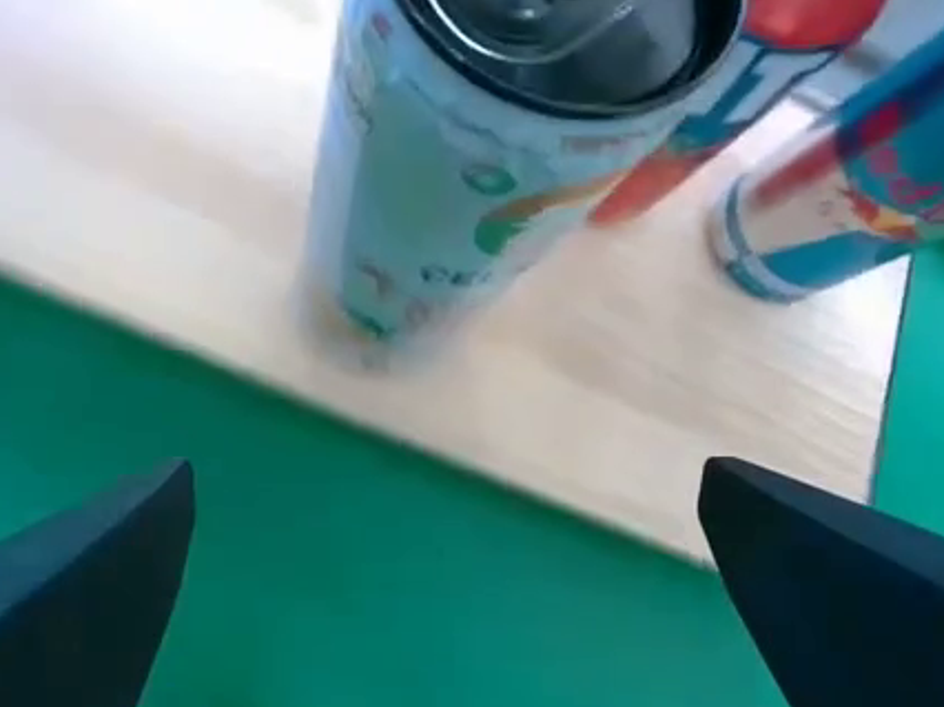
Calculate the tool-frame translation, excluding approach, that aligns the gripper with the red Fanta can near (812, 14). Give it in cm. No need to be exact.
8 centimetres to the right / 8 centimetres up
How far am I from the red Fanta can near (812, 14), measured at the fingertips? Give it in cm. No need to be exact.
14 centimetres
